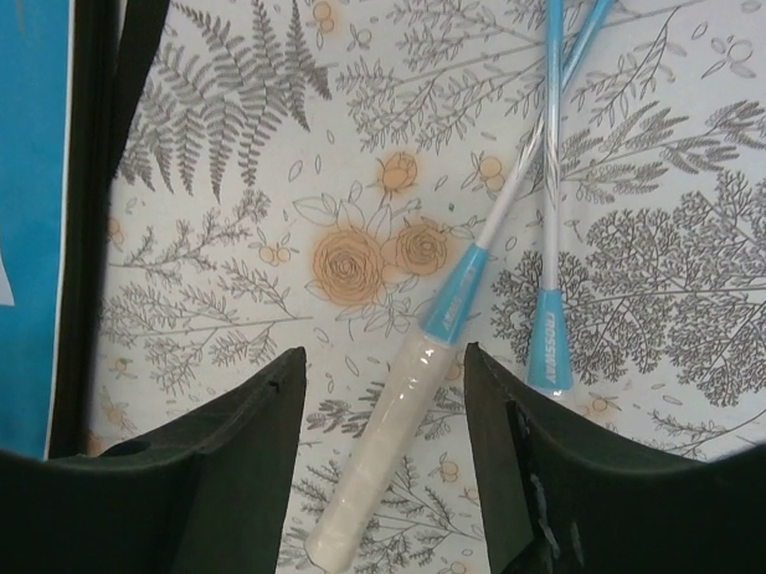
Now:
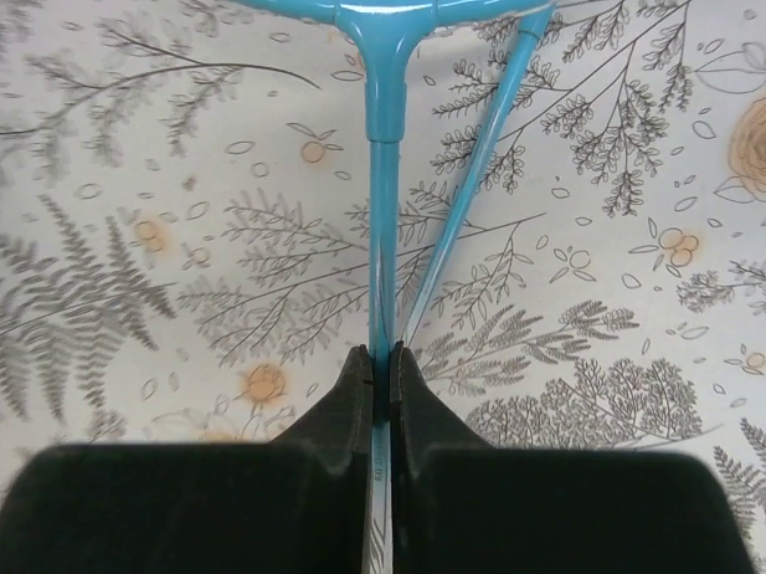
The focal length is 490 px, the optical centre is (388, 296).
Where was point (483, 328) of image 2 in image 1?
[622, 126]
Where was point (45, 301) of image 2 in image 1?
[228, 78]
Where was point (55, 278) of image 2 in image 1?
[240, 57]
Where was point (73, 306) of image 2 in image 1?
[249, 84]
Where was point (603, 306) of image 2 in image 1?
[760, 108]
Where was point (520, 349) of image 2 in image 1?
[658, 154]
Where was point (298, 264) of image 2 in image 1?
[450, 48]
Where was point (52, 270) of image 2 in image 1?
[239, 48]
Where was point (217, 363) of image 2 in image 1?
[359, 148]
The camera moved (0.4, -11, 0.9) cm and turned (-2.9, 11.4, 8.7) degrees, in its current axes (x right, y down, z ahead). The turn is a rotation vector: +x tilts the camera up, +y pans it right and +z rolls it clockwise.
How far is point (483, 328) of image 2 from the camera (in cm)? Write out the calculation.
In image 1: (622, 126)
Lens distortion: small
Corrected for the turn = (622, 126) rotated by (2.9, -11.4, -8.7) degrees = (487, 85)
Parallax in y = 85 − 328 = -243 px
Pixels from centre = 85 − 296 = -211 px
Depth = (focal length × move down − pixels from centre × move ahead) ÷ parallax = (490 × (-11) − (-211) × 0.9) ÷ (-243) = (-5390 − (-189.9)) ÷ (-243) = -5200.1 ÷ (-243) = 21.4 cm
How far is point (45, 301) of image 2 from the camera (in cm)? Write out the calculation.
In image 1: (228, 78)
Lens distortion: small
Corrected for the turn = (228, 78) rotated by (2.9, -11.4, -8.7) degrees = (67, 62)
Parallax in y = 62 − 301 = -239 px
Pixels from centre = 62 − 296 = -234 px
Depth = (focal length × move down − pixels from centre × move ahead) ÷ parallax = (490 × (-11) − (-234) × 0.9) ÷ (-239) = (-5390 − (-210.6)) ÷ (-239) = -5179.4 ÷ (-239) = 21.7 cm
